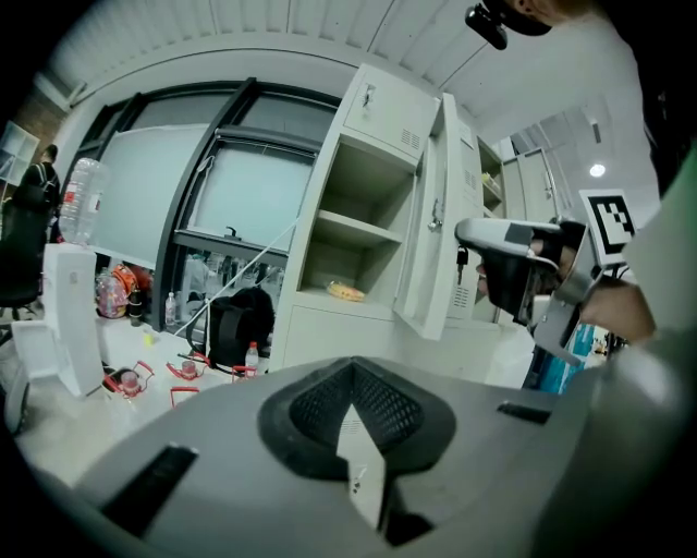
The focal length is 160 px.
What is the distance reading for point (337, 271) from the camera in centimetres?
78.1

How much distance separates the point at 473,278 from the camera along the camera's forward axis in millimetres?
498

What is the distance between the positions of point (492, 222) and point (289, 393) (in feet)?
0.68

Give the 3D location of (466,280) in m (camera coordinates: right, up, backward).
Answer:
(0.401, -0.014, -0.488)

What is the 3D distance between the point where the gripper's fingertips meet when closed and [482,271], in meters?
0.18

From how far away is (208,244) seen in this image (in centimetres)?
86.3

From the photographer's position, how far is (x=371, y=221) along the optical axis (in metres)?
0.75

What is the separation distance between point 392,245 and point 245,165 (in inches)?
47.37

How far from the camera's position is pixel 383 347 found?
403 millimetres

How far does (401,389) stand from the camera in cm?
6.8

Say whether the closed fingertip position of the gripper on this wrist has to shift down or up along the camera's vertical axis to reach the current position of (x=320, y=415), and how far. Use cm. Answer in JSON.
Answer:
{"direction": "down", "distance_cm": 2.3}

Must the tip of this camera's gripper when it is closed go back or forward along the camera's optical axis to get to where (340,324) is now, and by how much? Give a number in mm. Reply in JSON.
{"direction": "forward", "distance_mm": 259}

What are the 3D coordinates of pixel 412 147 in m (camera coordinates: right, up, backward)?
(0.199, 0.403, -0.417)

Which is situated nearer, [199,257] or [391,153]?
[391,153]

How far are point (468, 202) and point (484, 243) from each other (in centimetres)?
52.5

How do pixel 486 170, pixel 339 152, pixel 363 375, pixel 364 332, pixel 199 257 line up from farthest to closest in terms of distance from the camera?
pixel 199 257 → pixel 486 170 → pixel 339 152 → pixel 364 332 → pixel 363 375

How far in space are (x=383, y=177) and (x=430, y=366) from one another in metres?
0.65

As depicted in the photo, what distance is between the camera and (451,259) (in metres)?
0.16

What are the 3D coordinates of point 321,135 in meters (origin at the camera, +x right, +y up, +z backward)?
(-0.214, 1.136, -1.075)

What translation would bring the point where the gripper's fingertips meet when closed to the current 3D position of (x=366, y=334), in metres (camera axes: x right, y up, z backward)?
(0.036, -0.088, -0.278)

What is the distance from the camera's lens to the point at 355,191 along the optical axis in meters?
0.67

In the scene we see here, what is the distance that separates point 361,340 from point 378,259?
12.63 inches

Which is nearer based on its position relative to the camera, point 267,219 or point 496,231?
point 496,231

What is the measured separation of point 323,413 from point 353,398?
0.03 m

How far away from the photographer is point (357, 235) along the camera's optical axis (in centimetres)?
51.2

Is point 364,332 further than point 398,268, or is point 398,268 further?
point 398,268

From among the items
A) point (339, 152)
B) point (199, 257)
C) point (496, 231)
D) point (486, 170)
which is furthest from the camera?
point (199, 257)
